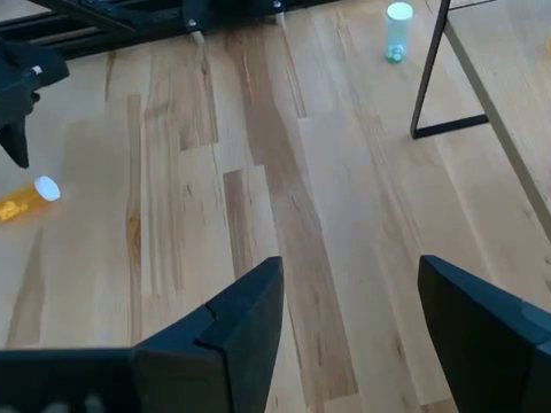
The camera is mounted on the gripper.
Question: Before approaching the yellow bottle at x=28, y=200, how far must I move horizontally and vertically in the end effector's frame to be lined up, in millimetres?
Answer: 311mm to the left, 69mm down

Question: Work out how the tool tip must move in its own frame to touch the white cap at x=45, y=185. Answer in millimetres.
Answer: 294mm to the left, 56mm down, 262mm forward

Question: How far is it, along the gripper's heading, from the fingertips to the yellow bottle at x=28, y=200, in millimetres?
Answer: around 256mm

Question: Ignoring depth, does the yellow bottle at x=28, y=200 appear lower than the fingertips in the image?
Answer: no

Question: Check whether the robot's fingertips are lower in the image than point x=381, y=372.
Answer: no

